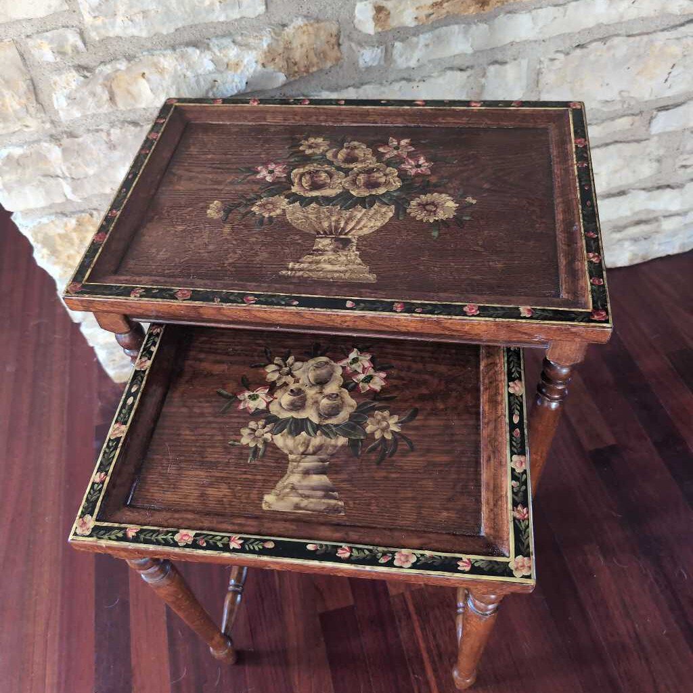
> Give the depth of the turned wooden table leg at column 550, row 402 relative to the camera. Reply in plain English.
That's 1057 millimetres.
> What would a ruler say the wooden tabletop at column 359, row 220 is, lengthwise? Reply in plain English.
My estimate is 516 millimetres.
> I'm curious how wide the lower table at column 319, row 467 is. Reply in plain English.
Something like 429 millimetres.
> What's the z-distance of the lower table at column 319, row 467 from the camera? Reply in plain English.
Depth: 985 millimetres.
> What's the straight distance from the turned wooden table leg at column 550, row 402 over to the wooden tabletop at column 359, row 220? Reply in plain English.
About 282 millimetres, straight-line.
